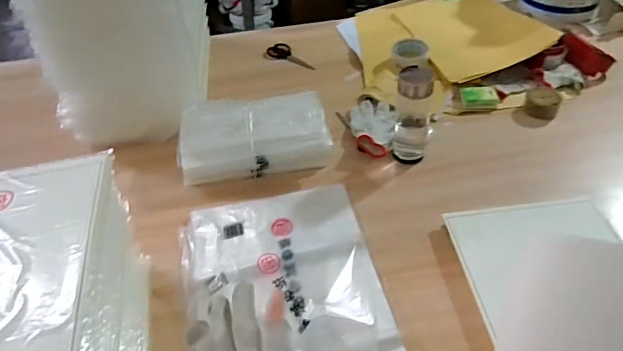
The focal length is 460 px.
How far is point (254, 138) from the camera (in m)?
0.875
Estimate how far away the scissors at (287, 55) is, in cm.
127.1
